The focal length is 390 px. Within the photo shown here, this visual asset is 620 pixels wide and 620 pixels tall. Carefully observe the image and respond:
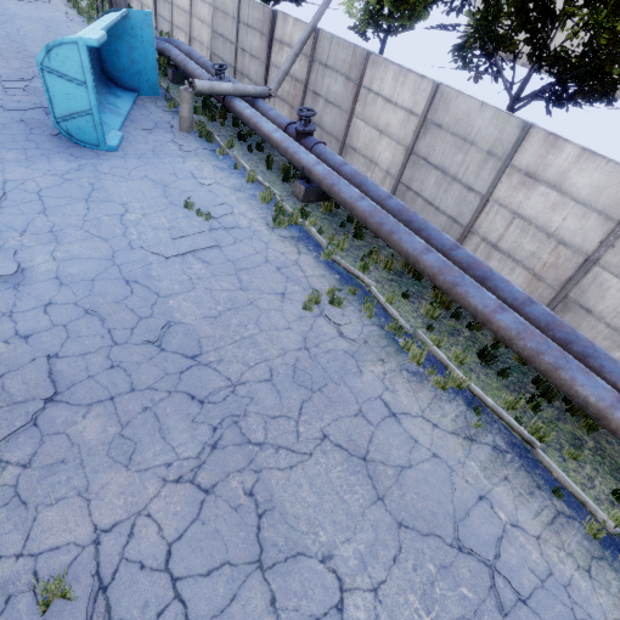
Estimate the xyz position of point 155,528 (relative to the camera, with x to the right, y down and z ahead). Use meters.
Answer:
(-1.91, 2.69, 4.65)

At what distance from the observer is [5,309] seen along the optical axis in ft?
21.2

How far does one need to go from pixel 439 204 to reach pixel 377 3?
11.9 metres

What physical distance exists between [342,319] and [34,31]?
23031 mm

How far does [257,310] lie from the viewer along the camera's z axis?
314 inches

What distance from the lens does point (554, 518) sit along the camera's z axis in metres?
6.15

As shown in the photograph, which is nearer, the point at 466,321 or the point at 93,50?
the point at 466,321

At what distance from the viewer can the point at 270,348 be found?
7296 mm

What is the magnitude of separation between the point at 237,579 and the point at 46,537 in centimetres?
226

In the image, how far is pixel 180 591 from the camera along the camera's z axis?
14.0 feet

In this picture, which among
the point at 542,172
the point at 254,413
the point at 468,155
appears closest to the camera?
the point at 254,413

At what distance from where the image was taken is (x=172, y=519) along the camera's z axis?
4.77 m

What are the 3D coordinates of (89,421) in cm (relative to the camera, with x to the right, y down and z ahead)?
(-318, 160, 541)

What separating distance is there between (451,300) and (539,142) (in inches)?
161

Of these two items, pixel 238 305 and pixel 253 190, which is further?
pixel 253 190

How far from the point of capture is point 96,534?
4449mm

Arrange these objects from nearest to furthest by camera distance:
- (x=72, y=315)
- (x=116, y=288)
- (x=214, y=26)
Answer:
(x=72, y=315) < (x=116, y=288) < (x=214, y=26)

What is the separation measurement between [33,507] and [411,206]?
11734 mm

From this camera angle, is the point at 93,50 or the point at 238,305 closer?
the point at 238,305

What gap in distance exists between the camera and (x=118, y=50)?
14.4 m

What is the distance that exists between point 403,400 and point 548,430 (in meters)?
2.86

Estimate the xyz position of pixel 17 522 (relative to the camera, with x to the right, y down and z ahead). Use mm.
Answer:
(-3418, 2479, 4332)

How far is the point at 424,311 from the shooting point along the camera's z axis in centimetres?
921
